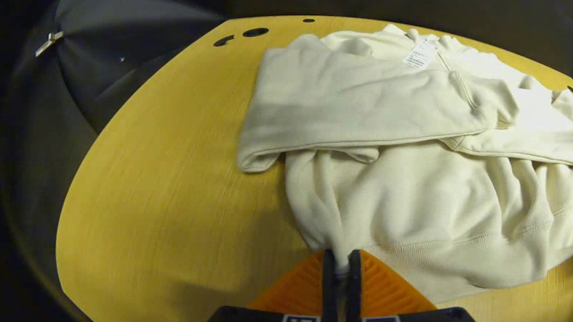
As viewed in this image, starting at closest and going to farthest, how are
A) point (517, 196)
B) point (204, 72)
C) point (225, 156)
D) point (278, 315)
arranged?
point (278, 315)
point (517, 196)
point (225, 156)
point (204, 72)

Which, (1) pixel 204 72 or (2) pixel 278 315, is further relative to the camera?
(1) pixel 204 72

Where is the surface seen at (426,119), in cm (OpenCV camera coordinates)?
(12.6, -4.4, 18.1)

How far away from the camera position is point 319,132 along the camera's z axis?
19.0 centimetres

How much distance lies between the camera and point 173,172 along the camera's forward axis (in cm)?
22.4

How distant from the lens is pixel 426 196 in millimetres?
148

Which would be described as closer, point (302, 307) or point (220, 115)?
point (302, 307)

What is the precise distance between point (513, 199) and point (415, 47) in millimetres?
337

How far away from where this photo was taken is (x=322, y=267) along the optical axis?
11.5 cm

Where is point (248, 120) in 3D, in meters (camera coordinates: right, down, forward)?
(-0.038, -0.044, 0.223)

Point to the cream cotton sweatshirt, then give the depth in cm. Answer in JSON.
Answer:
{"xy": [440, 178], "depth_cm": 15.5}

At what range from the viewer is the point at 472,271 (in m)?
0.104

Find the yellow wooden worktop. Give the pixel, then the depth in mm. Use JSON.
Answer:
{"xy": [172, 193], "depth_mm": 209}

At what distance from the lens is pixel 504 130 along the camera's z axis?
0.526 ft

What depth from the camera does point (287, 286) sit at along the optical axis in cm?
10.1

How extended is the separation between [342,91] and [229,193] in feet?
0.515

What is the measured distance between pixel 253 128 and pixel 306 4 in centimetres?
44.3

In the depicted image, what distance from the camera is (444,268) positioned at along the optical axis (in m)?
0.113

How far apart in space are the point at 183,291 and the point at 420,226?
0.194 meters
